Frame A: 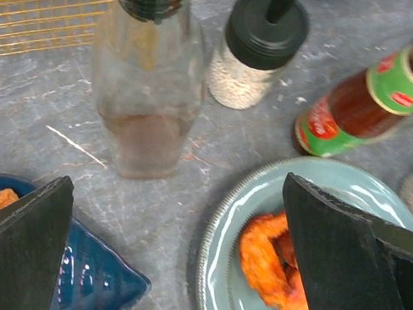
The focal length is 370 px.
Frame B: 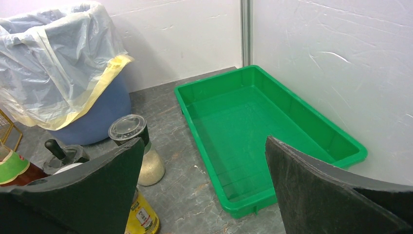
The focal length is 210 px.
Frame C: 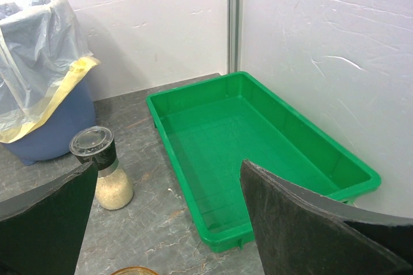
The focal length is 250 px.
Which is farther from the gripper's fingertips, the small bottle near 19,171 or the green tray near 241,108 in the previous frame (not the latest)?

the green tray

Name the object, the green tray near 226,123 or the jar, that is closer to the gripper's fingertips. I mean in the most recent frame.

the jar

